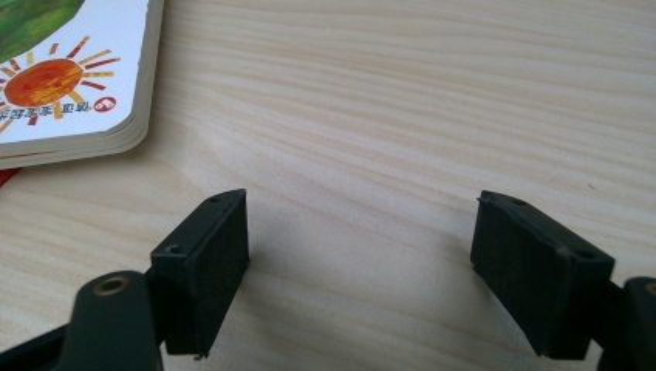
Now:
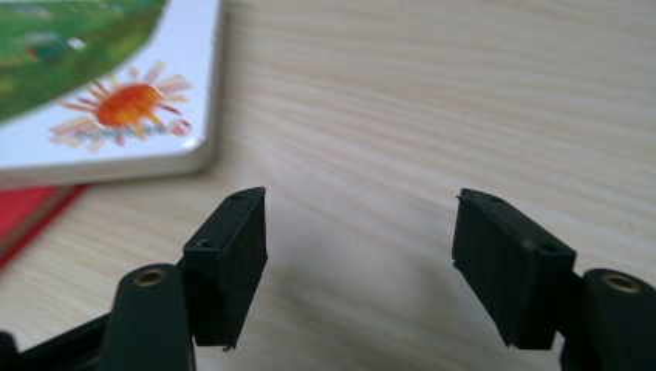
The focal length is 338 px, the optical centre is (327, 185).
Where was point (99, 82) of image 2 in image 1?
[15, 61]
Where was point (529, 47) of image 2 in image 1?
[487, 16]
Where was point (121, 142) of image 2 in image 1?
[32, 121]
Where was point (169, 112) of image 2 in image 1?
[94, 88]
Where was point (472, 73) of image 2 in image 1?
[429, 43]
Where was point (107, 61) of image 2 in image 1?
[26, 38]
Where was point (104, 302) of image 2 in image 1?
[22, 302]
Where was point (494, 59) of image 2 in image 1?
[451, 29]
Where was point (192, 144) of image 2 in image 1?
[122, 123]
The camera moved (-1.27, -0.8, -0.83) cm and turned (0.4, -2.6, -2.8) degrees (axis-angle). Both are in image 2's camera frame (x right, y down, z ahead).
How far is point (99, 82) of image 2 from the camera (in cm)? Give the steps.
Same point in image 1: (15, 61)
Lens distortion: small
With the camera's turn undone = (15, 61) rotated by (-0.4, 2.6, 2.8) degrees = (49, 54)
Disparity in x = 49 − 99 = -50 px
Pixels from centre = 49 − 327 = -278 px
Depth = (focal length × move right − pixels from centre × move ahead) ÷ disparity = (338 × (-1.27) − (-278) × (-0.83)) ÷ (-50) = (-429.26 − 230.74) ÷ (-50) = -660 ÷ (-50) = 13.2 cm
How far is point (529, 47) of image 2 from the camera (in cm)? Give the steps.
Same point in image 1: (487, 16)
Lens distortion: small
With the camera's turn undone = (487, 16) rotated by (-0.4, 2.6, 2.8) degrees = (514, 24)
Disparity in y = 24 − 47 = -23 px
Pixels from centre = 24 − 185 = -161 px
Depth = (focal length × move down − pixels from centre × move ahead) ÷ disparity = (338 × (-0.8) − (-161) × (-0.83)) ÷ (-23) = (-270.4 − 133.63) ÷ (-23) = -404.03 ÷ (-23) = 17.6 cm
